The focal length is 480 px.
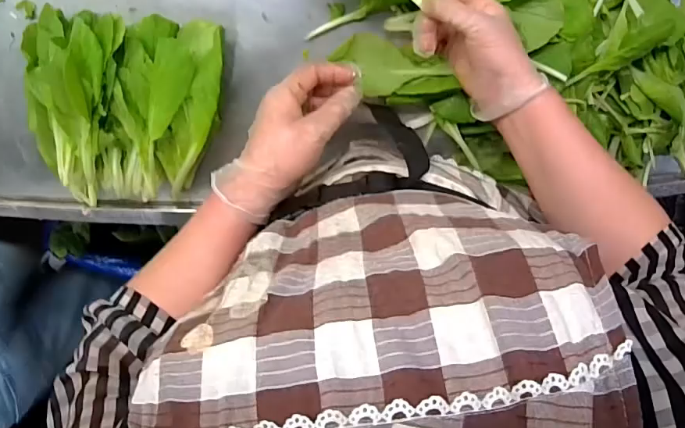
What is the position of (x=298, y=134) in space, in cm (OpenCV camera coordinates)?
(-3.6, -6.4, 38.3)

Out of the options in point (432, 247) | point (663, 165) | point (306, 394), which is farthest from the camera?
point (663, 165)

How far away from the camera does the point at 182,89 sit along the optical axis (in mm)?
460

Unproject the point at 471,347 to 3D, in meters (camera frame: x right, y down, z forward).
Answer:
(0.060, 0.065, 0.217)

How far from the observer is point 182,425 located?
0.209 metres

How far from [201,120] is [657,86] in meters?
0.514

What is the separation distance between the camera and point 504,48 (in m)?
0.364

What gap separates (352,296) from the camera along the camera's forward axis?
9.78 inches

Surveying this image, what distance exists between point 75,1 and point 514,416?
59.9cm

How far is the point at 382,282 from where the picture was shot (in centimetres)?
25.4

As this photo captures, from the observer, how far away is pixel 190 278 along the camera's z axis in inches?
14.30

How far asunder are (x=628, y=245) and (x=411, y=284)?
8.58 inches

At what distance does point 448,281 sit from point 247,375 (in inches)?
4.36

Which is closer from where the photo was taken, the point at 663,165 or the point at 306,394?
the point at 306,394

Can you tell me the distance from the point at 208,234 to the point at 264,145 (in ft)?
0.282

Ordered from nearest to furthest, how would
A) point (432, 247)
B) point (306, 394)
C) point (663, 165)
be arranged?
1. point (306, 394)
2. point (432, 247)
3. point (663, 165)

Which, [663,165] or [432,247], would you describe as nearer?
[432,247]

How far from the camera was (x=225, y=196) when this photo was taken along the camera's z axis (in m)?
0.378

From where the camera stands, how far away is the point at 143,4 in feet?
1.574

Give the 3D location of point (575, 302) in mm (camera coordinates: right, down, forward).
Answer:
(113, 48, 213)

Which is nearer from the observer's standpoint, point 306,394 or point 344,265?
point 306,394

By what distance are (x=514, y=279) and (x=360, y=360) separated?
0.278 feet

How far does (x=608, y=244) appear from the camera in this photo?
1.163 ft
